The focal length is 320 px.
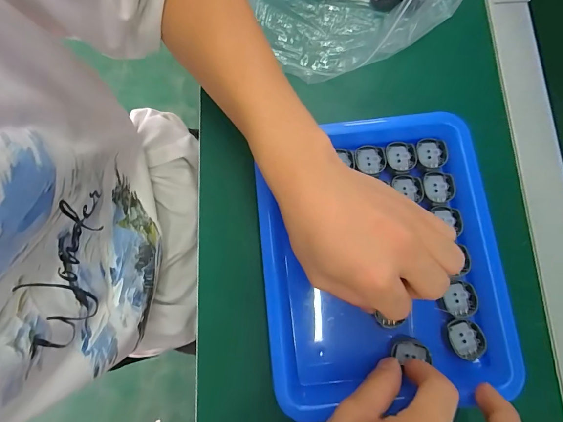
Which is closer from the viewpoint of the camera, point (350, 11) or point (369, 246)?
point (369, 246)

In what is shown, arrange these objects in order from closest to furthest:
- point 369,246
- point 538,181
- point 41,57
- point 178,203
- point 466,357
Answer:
point 369,246, point 41,57, point 466,357, point 538,181, point 178,203

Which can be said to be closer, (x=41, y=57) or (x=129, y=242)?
(x=41, y=57)

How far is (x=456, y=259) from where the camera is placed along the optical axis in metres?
0.20

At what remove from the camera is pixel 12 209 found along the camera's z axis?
0.18 m

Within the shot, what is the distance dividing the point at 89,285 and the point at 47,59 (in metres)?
0.18

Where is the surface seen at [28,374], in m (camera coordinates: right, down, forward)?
(-0.171, 0.111, 0.214)

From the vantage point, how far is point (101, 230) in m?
0.29

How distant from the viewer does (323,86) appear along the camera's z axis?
1.015ft

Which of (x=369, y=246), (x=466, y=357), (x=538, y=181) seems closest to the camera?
(x=369, y=246)

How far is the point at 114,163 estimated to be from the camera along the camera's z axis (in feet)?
0.98

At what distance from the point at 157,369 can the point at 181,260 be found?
0.68m

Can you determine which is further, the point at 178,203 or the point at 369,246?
the point at 178,203

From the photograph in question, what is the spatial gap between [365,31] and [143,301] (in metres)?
0.35

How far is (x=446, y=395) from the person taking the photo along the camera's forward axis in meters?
0.18

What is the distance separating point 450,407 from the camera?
180mm

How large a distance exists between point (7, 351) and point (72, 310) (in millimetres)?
55

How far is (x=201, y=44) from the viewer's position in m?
0.23

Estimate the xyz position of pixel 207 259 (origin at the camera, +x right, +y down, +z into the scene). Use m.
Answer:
(-0.071, 0.047, 0.305)

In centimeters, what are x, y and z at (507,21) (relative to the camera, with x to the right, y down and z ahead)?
(22.7, -19.1, 31.7)

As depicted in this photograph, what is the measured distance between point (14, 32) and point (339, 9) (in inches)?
10.91

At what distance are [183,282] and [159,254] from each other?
0.204 ft

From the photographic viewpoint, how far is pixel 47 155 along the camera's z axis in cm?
20.8
